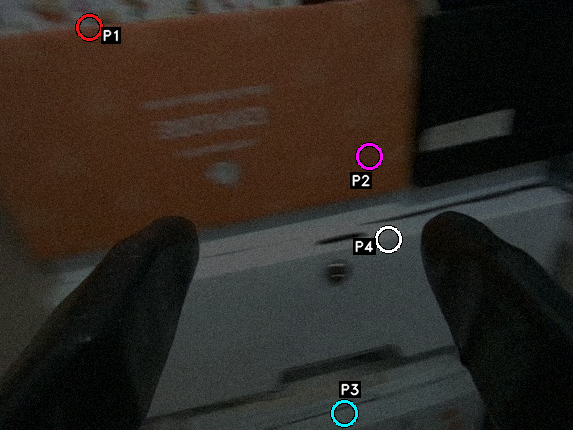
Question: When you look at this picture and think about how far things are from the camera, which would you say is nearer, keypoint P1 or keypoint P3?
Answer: keypoint P1

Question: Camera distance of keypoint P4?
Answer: around 294 millimeters

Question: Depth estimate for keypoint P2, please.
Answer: around 269 millimeters

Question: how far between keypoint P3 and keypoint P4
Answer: around 261 millimeters

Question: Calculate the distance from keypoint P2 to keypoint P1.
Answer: around 193 millimeters

